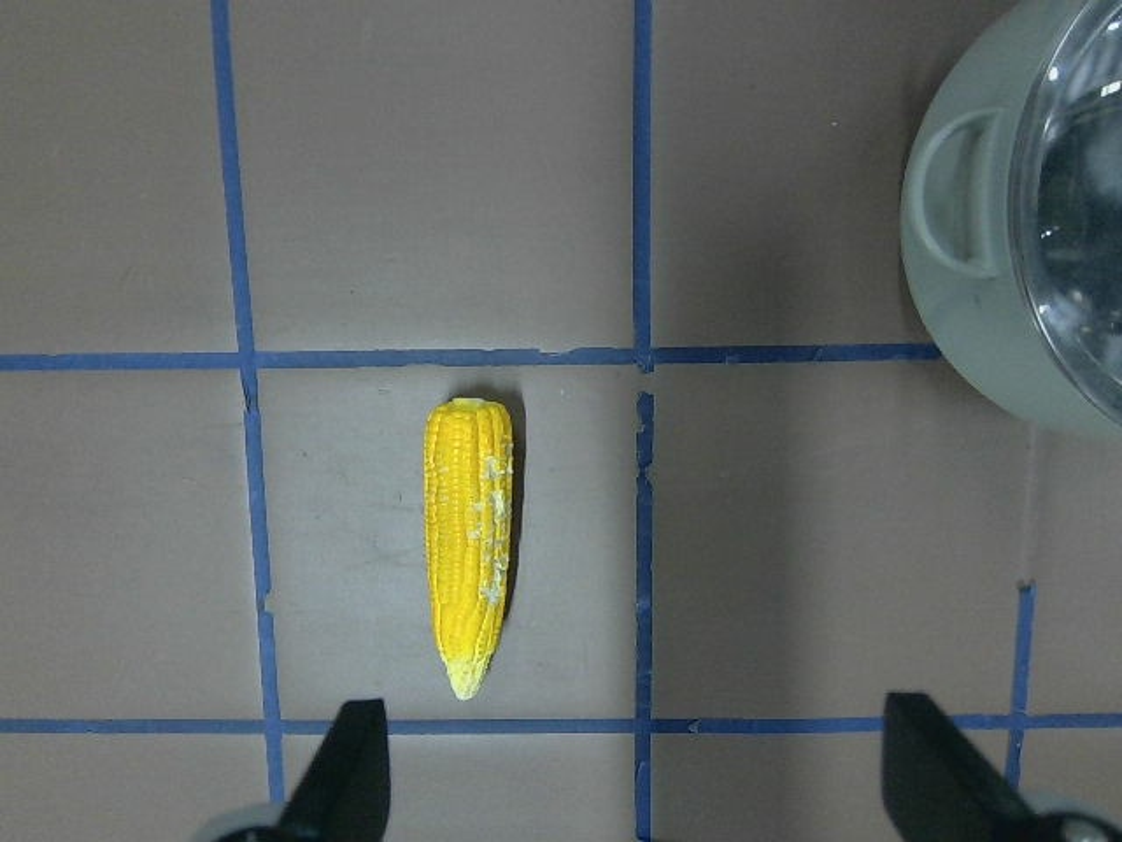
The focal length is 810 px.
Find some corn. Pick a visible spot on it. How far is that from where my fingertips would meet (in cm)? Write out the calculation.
Where the fingertips would meet: pixel (628, 715), depth ≈ 16.0 cm
Corn: pixel (468, 546), depth ≈ 45.9 cm
Forward = object depth − fingertip depth = 45.9 − 16.0 = 29.9 cm
Right of the fingertips ≈ -6.8 cm
Down from the fingertips ≈ 1.3 cm
Total distance = √(forward² + right² + down²) = √(29.9² + (-6.8)² + 1.3²) = 30.7 cm
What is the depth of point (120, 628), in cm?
51.9
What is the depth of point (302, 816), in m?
0.11
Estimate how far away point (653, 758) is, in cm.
52.8
